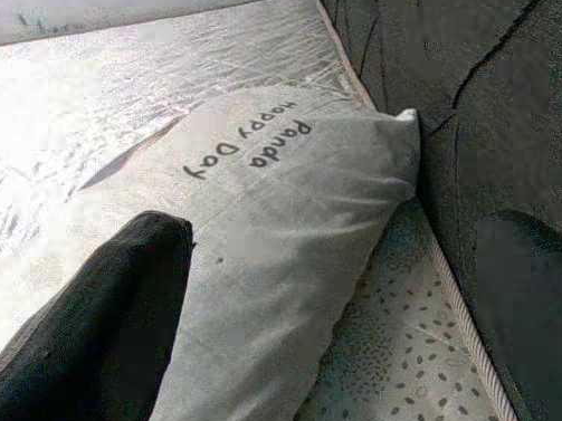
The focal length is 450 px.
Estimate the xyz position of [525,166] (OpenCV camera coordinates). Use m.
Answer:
(0.156, -0.028, 0.283)

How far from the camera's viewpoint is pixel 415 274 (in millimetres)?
476

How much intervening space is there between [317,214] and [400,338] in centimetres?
14.7

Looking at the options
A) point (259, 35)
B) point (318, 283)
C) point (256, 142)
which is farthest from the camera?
point (259, 35)

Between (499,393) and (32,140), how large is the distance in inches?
33.03

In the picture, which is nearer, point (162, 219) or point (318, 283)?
point (162, 219)

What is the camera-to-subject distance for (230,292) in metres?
0.328

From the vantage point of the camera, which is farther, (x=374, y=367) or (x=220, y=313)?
(x=374, y=367)

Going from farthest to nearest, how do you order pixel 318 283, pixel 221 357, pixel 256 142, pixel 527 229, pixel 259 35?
pixel 259 35, pixel 256 142, pixel 318 283, pixel 221 357, pixel 527 229

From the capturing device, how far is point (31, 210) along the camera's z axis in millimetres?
688

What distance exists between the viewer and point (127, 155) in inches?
21.08

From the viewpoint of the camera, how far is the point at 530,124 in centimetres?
26.8

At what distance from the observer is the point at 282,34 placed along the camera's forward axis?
3.359ft

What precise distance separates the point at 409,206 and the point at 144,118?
0.526 meters

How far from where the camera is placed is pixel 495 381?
15.00 inches

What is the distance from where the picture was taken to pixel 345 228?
401mm

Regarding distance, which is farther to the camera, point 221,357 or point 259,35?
point 259,35

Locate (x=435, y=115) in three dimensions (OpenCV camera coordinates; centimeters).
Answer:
(15.2, -9.3, 44.1)

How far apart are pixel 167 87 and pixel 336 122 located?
1.828 ft

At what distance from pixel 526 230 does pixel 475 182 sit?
307mm

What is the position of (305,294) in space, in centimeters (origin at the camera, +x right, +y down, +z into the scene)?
(1.9, 6.5, 35.3)

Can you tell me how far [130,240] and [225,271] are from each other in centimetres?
25.8

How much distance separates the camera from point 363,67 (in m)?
0.747
